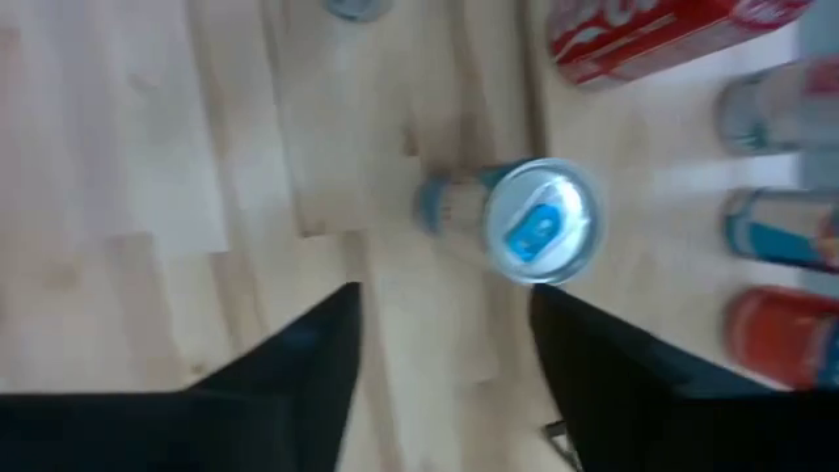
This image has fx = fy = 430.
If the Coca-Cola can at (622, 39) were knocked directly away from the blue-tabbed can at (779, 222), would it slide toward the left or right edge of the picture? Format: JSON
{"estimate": "left"}
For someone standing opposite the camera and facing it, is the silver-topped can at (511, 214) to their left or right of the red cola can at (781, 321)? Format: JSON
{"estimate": "right"}
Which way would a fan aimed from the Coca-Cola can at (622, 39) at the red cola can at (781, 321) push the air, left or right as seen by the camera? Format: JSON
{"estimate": "right"}
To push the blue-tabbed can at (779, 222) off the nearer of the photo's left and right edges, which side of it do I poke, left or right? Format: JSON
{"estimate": "left"}
